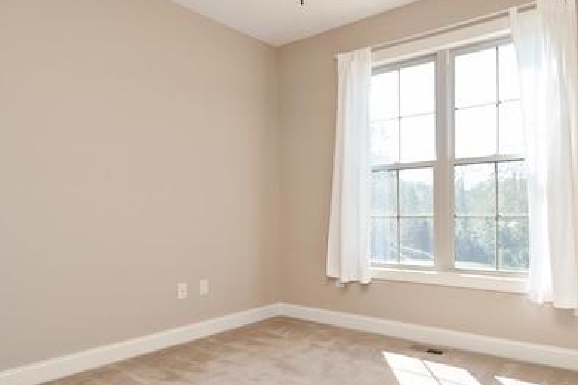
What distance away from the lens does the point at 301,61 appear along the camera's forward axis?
4309 mm

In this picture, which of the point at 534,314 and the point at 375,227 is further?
the point at 375,227

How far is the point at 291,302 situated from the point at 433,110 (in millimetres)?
2327

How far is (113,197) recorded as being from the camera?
319 cm

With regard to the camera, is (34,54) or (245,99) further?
(245,99)

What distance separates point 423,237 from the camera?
3.48 metres

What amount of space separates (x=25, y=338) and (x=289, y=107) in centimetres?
296

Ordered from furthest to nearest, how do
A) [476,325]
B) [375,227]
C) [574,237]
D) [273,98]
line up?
[273,98] → [375,227] → [476,325] → [574,237]

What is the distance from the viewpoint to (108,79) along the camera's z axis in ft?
10.5

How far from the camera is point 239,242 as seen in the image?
4079 mm

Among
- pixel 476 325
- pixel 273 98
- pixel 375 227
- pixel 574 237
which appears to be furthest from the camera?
pixel 273 98

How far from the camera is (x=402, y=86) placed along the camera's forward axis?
3657mm

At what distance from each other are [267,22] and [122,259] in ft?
7.94

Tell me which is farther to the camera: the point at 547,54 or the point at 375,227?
the point at 375,227

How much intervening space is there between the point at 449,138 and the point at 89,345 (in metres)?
3.07

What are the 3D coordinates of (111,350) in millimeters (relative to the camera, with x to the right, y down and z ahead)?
(-1250, 1127, 3092)

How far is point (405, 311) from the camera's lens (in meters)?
3.47

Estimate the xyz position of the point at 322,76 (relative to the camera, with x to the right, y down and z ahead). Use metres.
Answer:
(0.34, -1.13, 4.13)

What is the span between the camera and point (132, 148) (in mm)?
3309

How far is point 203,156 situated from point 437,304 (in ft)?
7.70

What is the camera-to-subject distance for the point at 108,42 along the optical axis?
3.20 meters

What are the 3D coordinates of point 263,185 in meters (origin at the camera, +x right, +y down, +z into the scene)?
(-0.25, -0.07, 4.34)

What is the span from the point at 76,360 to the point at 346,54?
3.22 m
